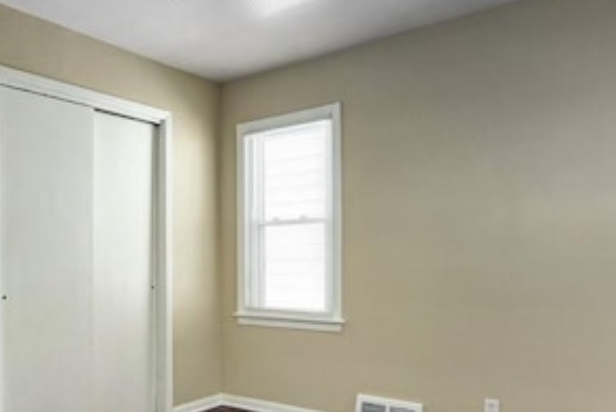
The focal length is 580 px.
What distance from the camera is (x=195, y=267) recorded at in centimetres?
450

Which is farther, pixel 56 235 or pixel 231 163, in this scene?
pixel 231 163

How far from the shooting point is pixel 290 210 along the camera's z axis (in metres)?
4.54

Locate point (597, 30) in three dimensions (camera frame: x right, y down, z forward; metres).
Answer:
(1.45, -0.89, 3.55)

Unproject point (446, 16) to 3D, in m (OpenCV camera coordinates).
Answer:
(0.78, -1.13, 3.89)

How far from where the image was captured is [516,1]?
12.3 ft

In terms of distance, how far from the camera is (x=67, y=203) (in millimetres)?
3489

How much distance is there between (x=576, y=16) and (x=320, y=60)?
156cm

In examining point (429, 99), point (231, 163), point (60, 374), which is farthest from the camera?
point (231, 163)

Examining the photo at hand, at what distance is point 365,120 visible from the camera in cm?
421

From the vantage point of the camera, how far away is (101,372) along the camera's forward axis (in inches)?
147

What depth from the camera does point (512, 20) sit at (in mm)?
3776

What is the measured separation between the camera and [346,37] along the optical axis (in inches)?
161

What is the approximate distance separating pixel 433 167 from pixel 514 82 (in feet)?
2.09

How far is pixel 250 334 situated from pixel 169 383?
77 cm

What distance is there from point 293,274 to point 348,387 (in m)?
0.92

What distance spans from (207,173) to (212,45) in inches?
42.5

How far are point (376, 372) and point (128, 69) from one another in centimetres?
268

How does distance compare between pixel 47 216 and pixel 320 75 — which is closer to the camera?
pixel 47 216

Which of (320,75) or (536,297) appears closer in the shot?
(536,297)

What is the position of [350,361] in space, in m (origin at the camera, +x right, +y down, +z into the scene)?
(0.26, 1.09, 4.11)

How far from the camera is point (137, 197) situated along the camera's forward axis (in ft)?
13.6

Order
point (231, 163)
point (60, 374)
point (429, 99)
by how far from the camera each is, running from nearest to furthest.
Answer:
point (60, 374)
point (429, 99)
point (231, 163)
